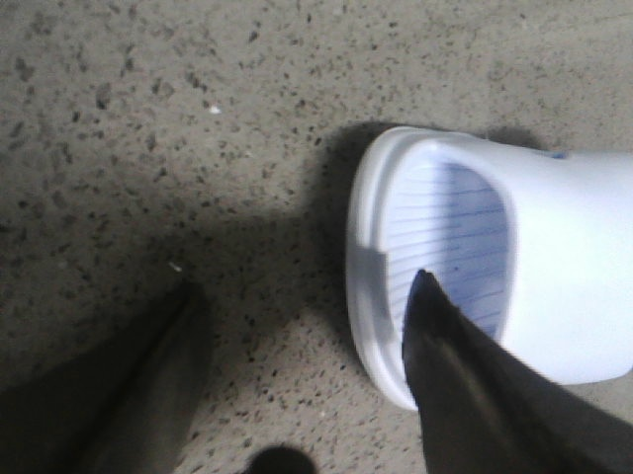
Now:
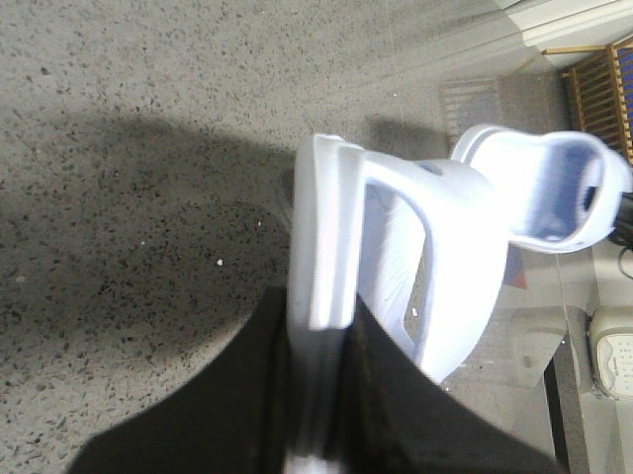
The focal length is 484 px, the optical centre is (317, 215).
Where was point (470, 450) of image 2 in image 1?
on the gripper
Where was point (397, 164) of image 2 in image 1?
moved
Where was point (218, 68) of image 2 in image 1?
out of view
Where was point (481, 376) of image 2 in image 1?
out of view
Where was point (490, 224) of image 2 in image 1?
out of view
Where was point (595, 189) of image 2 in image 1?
out of view
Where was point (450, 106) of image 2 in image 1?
out of view
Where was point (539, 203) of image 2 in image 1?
out of view
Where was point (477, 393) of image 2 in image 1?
out of view
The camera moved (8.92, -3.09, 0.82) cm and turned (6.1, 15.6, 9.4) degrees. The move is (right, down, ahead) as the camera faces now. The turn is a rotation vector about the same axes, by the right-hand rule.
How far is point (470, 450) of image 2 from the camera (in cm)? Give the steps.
Match in image 1: it moves with the camera, so can't triangulate
Estimated depth ≈ 6.0 cm
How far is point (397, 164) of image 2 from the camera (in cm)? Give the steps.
Match in image 1: it moved, so can't triangulate
Estimated depth ≈ 15.2 cm
